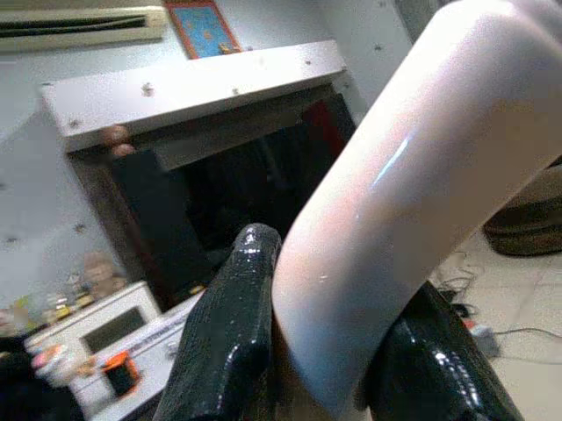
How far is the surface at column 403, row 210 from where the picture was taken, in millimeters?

56

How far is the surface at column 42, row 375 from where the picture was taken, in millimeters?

788

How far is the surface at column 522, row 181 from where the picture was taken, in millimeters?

63

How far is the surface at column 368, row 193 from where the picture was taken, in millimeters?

57

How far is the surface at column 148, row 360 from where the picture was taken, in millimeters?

1037

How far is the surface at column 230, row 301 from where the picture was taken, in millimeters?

56

